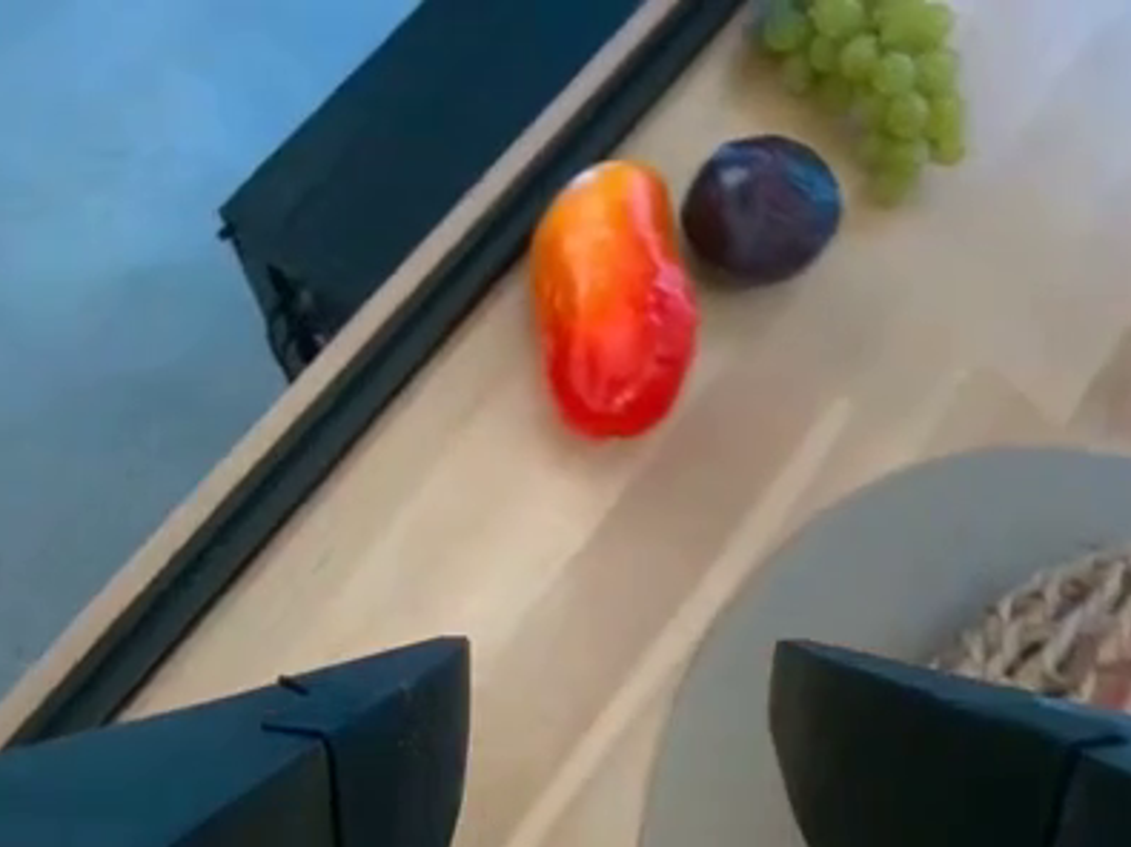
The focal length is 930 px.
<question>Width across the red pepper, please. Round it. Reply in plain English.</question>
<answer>The red pepper: about 6 cm.</answer>
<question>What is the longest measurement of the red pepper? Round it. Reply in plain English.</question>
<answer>I'd guess 11 cm.</answer>
